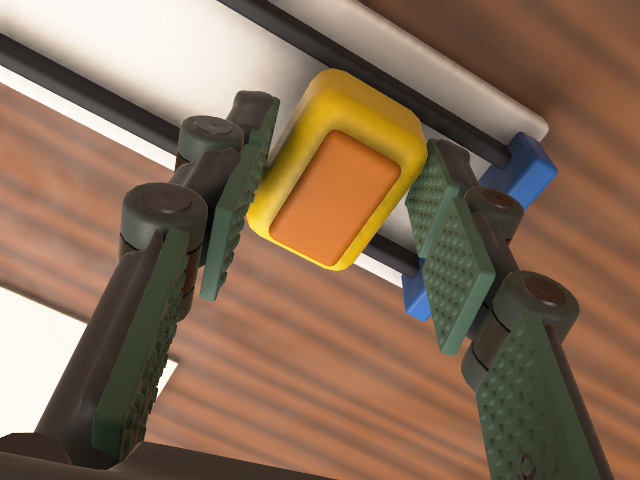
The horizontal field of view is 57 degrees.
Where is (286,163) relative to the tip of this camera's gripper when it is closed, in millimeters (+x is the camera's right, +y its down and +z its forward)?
(-17, -5, 1)

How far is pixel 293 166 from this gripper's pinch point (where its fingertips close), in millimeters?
16

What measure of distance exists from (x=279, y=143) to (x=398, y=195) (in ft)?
0.132

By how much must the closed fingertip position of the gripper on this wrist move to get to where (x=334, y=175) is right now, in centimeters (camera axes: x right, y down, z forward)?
(-0.3, -0.1, -0.6)

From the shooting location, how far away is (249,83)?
0.658 ft

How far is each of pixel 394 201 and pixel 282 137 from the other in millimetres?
40

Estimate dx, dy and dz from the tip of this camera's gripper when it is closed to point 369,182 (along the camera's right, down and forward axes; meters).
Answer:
(0.007, 0.001, -0.006)

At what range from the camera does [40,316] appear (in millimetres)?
271

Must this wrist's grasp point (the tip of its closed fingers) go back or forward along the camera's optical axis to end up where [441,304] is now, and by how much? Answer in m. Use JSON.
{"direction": "back", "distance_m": 0.031}

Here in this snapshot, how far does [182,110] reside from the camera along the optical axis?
207mm

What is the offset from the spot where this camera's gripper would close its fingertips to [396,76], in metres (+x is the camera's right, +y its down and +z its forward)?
(0.018, -0.038, 0.027)

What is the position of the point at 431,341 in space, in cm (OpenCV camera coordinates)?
(5.1, 4.7, 27.1)

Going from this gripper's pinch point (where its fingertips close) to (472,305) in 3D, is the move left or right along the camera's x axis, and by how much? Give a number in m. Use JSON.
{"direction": "right", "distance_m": 0.026}

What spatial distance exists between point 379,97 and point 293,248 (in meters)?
0.053

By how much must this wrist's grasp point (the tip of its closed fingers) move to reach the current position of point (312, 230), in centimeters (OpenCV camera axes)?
(-0.9, 1.4, 0.4)

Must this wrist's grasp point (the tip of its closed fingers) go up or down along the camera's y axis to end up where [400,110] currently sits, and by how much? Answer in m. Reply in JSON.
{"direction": "up", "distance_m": 0.023}

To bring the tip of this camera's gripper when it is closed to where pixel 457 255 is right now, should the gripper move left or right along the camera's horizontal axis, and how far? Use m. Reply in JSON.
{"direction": "right", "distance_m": 0.025}

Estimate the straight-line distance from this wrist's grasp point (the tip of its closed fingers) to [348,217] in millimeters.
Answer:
10

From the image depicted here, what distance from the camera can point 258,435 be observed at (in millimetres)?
311

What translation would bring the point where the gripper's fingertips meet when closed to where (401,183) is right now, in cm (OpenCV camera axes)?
(1.7, 0.0, 0.2)
